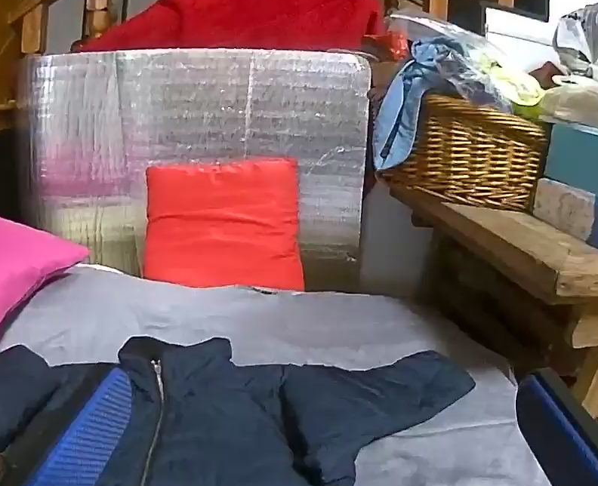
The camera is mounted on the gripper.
The surface at column 340, row 271 is less than 59 cm from camera, true?
Answer: No.
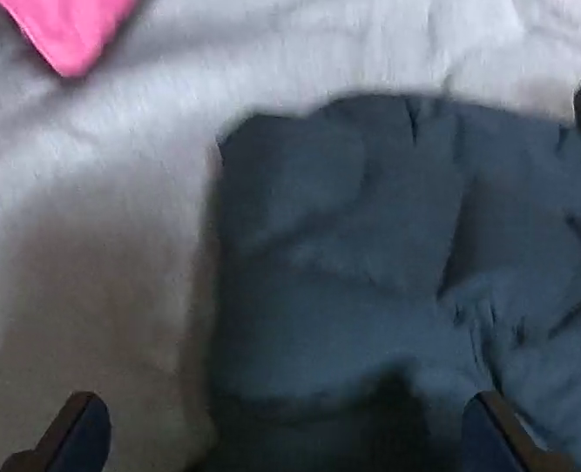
The surface at column 80, row 101 is less than 40 cm from camera, true?
Answer: Yes.
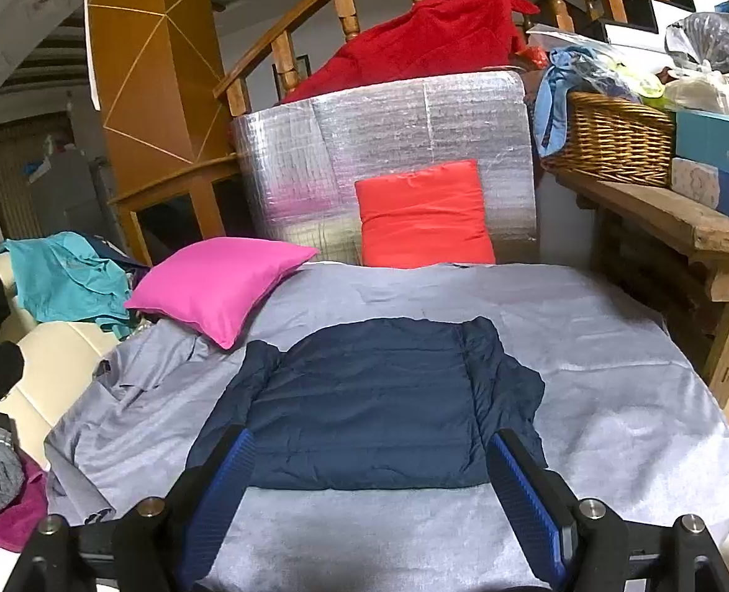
The surface at column 333, row 181 is less than 80 cm from camera, true?
Answer: No.
